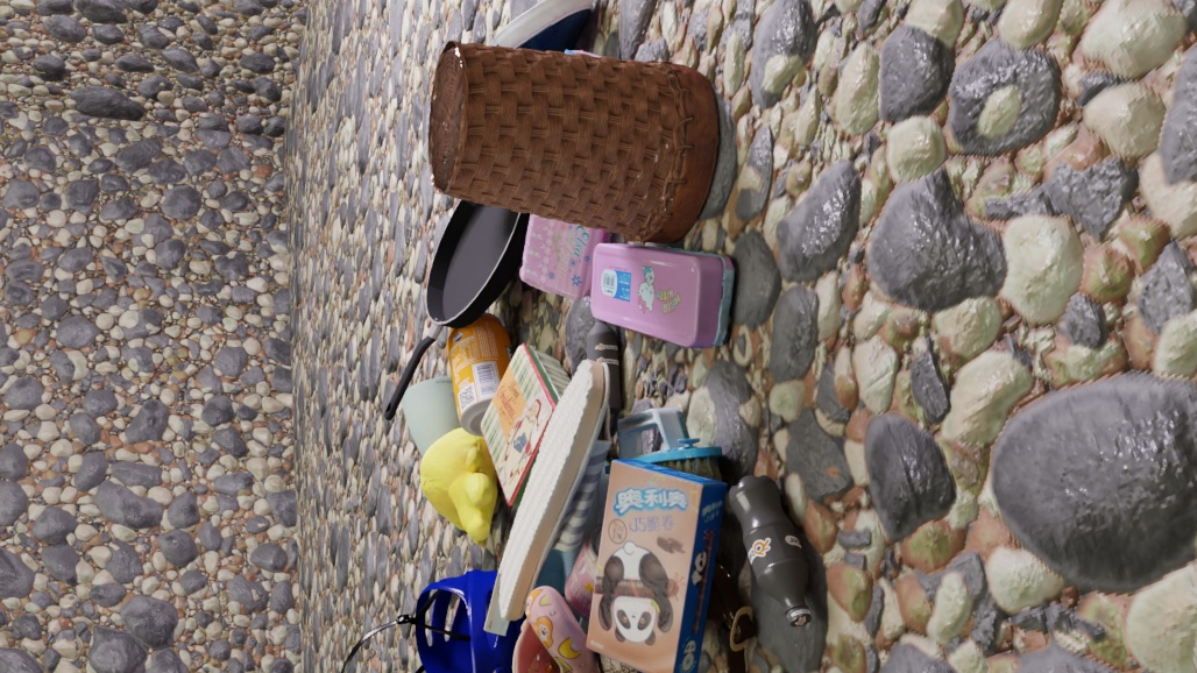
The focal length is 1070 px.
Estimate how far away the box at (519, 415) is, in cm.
109.6
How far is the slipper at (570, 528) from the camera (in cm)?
104.9
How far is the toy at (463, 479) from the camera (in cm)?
133.5
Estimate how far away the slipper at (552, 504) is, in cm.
95.2
